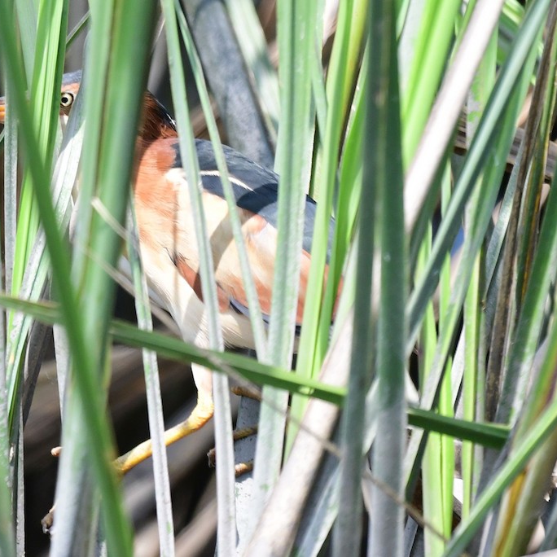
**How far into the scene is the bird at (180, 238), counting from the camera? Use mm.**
Around 438 millimetres.

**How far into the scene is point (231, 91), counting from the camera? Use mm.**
Around 384 millimetres.

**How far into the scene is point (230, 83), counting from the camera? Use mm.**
Around 384 millimetres.

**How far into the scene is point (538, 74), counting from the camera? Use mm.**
Around 271 millimetres.

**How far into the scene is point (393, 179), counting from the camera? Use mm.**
Around 217 millimetres.

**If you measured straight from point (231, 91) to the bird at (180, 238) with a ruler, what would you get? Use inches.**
Around 2.8 inches.

